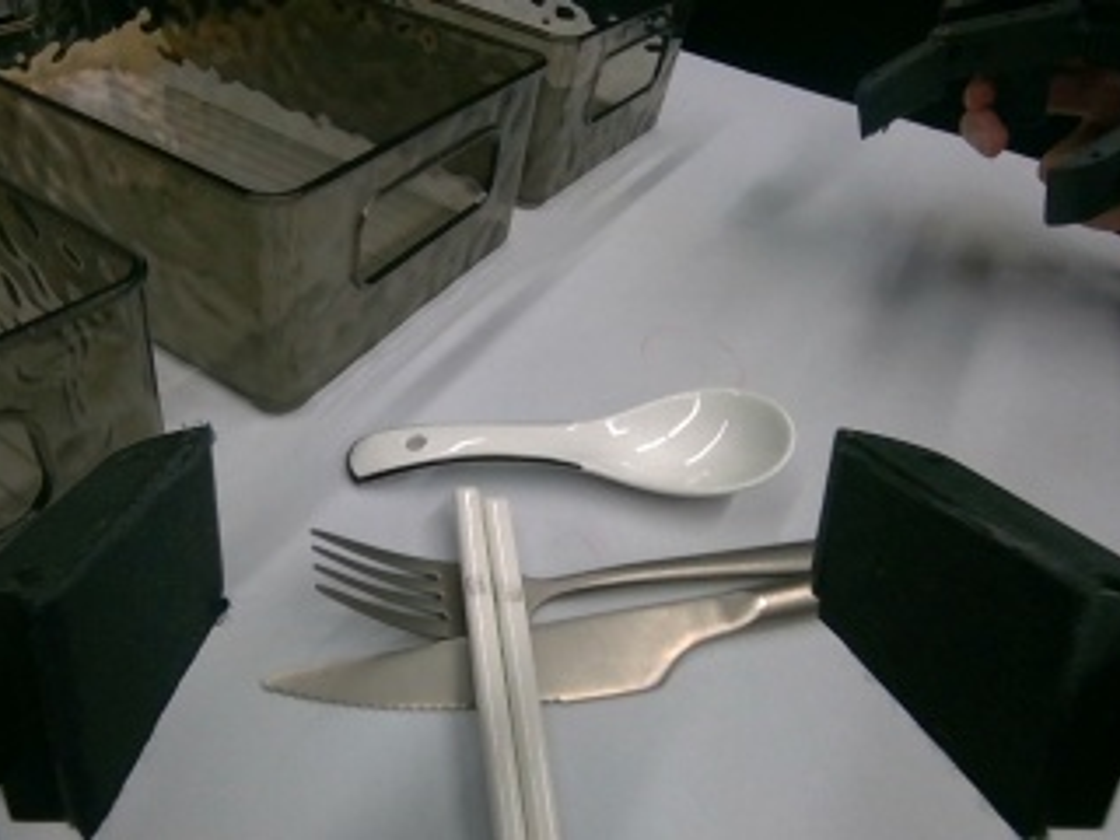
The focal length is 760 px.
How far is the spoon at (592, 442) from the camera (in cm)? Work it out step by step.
Actual span ≈ 13.2 cm
Opposite edges: (355, 442), (792, 442)
Apparent span = 792 - 355 = 437 px
Depth = focal length · actual span / apparent span = 760 · 13.2 / 437 = 23.0 cm
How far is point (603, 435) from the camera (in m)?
0.24
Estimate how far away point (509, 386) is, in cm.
26.5
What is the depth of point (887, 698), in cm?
19.8
